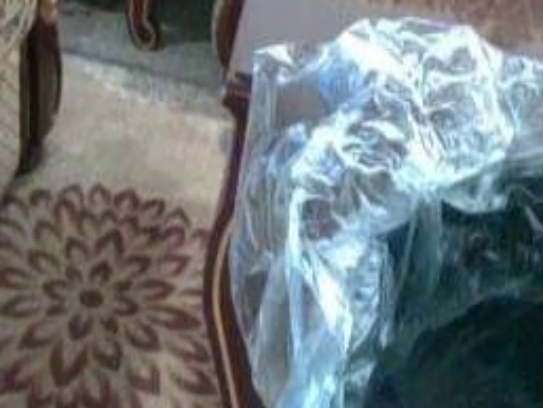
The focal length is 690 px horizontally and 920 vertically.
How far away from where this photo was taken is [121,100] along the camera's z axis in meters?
1.694

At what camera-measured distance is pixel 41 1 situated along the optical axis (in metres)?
1.227

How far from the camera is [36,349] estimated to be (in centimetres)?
105.8

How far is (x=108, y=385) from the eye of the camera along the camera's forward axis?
40.77 inches

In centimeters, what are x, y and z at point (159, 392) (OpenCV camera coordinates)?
(-17.2, 21.4, 104.5)

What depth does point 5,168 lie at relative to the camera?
1.203 metres

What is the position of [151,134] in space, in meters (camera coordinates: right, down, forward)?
(-0.282, -0.126, 1.598)

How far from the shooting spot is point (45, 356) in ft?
3.452

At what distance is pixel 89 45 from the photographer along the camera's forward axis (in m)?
1.887

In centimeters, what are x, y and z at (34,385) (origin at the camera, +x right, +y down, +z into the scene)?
(-35.1, 20.0, 100.5)

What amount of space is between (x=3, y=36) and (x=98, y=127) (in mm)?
622

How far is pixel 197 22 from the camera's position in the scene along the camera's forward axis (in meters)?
2.166

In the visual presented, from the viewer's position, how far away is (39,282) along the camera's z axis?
1167 mm
